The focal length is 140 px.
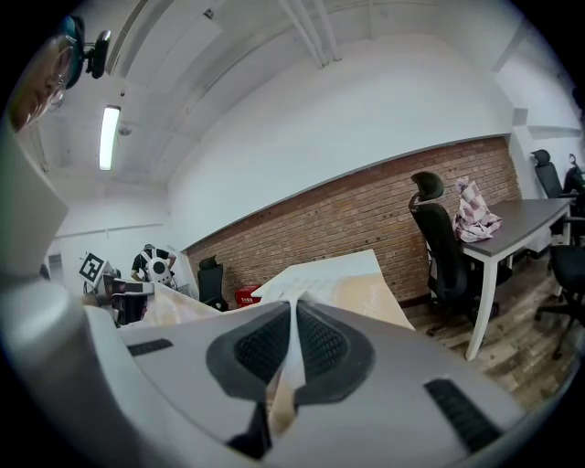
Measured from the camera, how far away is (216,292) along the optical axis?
63.26 inches

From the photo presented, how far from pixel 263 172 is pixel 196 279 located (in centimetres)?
285.1

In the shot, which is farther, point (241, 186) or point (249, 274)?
point (249, 274)

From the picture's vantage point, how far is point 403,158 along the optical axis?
0.983 m

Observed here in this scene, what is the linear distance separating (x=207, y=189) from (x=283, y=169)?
1.330 m

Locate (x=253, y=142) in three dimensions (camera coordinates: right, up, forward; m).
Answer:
(-0.495, 1.085, 1.430)

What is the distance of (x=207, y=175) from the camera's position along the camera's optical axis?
5.993ft

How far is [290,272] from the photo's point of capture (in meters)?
1.124

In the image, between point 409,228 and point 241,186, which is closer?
point 409,228

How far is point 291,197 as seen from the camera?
4.866ft

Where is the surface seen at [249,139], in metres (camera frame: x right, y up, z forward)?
(-0.565, 1.150, 1.451)

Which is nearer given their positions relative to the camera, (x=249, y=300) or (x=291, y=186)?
(x=291, y=186)

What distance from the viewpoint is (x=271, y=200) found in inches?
56.22

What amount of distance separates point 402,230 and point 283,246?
4.059 feet

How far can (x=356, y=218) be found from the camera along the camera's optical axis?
1.240m

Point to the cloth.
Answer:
(292, 356)

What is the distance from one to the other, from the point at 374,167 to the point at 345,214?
519 mm

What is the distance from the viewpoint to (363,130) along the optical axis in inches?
38.50
